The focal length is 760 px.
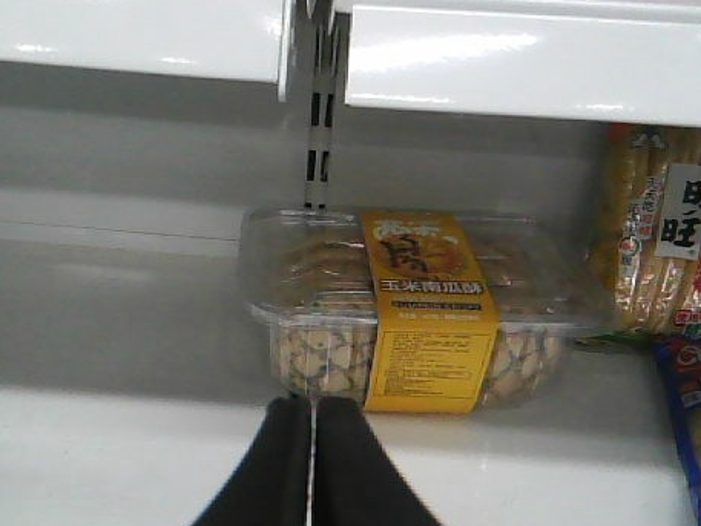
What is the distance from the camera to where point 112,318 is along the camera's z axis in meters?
0.59

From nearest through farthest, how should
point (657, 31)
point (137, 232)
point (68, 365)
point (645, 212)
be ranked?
point (657, 31)
point (68, 365)
point (645, 212)
point (137, 232)

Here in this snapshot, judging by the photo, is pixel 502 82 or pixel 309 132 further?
pixel 309 132

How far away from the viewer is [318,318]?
46.1 centimetres

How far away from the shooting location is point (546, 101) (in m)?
0.23

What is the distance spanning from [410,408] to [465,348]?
0.07 metres

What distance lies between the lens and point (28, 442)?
18.41 inches

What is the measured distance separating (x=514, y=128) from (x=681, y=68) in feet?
1.32

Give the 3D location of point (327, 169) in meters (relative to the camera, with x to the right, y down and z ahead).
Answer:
(-0.019, -0.080, 0.646)

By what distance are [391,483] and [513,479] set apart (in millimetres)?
410

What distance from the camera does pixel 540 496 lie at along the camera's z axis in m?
0.46

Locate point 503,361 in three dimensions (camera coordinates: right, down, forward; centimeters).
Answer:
(9.7, 6.2, 48.4)

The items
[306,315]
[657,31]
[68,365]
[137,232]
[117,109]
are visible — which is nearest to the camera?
[657,31]

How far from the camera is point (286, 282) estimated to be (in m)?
0.49

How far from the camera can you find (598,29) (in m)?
0.22

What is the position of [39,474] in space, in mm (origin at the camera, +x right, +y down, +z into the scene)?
(-185, 126, 445)

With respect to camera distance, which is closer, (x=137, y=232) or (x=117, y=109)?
(x=117, y=109)

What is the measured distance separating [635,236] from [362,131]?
227 mm

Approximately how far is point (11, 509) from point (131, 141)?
1.070ft

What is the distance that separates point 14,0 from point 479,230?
0.39m

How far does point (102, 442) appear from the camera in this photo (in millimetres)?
474

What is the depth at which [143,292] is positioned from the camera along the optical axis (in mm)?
629

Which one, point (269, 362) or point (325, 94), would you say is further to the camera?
point (325, 94)
